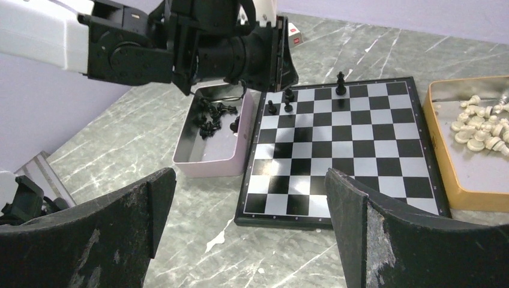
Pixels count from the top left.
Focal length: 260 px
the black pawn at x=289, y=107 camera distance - 0.488 m.
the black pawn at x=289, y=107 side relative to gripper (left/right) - Right.
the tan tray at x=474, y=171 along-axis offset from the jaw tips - 0.117 m.
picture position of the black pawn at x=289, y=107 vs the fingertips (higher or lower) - Higher.
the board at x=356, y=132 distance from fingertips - 0.319 m.
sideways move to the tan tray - 0.301 m to the right.
